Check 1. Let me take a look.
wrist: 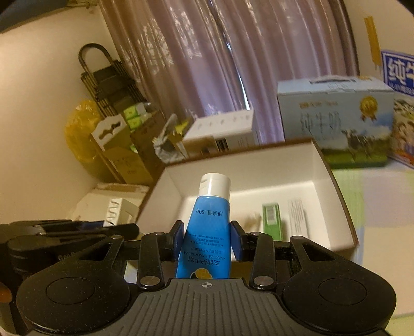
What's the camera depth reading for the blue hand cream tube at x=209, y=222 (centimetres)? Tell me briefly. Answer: Depth: 13.2 cm.
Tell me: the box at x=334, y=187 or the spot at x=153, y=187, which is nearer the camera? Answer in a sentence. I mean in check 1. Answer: The box at x=334, y=187 sits closer.
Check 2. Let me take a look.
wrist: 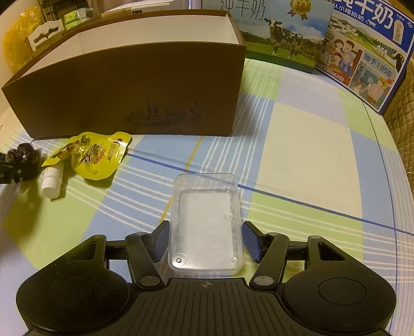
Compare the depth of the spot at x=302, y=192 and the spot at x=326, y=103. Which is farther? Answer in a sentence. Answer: I'd go with the spot at x=326, y=103.
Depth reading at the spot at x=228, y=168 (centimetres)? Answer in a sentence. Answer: The depth is 20.9 cm.
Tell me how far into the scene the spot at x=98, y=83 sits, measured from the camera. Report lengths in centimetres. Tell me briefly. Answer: About 16.3 cm.
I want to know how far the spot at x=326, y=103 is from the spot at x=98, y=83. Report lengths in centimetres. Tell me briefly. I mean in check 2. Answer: Estimated: 37.1 cm.
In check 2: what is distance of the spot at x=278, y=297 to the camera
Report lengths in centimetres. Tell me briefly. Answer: 5.0 cm, roughly.
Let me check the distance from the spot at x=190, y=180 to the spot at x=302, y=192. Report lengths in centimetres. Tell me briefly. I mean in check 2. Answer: Around 12.2 cm.
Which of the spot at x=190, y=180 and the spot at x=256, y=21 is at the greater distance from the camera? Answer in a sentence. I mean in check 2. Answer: The farther one is the spot at x=256, y=21.
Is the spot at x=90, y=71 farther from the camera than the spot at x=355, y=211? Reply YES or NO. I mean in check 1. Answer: YES
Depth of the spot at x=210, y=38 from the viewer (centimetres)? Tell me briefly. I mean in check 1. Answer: Estimated at 109.8 cm.
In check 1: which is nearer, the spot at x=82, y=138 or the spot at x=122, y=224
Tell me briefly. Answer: Should be the spot at x=122, y=224.
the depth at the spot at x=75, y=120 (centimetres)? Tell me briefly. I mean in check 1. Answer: 115.3 cm or so.
